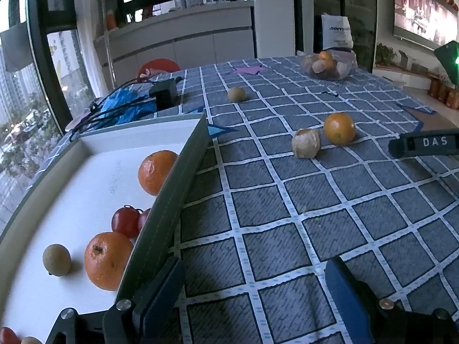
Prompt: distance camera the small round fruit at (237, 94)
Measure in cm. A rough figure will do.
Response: ~30 cm

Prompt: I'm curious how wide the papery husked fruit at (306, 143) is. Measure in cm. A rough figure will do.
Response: ~3 cm

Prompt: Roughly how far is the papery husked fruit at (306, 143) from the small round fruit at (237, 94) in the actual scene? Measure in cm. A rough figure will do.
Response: ~17 cm

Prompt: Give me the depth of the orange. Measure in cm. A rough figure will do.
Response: ~19 cm

